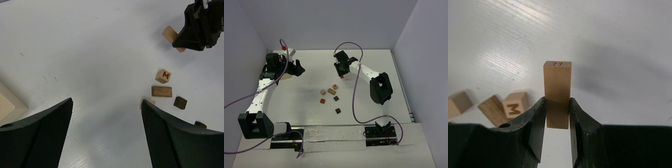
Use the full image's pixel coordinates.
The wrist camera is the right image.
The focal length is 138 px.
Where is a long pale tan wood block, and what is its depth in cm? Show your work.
Pixel: (558, 87)
Edge pixels: (545, 94), (570, 95)
Size in the image = sqrt((570 - 545)**2 + (95 - 94)**2) = 25 px
Real size ~ 2.4 cm
Distance from the camera = focal length * real size / size in the image = 138 * 2.4 / 25 = 13.2 cm
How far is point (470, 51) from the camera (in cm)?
21.0
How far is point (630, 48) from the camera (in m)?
0.210
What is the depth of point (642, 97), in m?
0.236
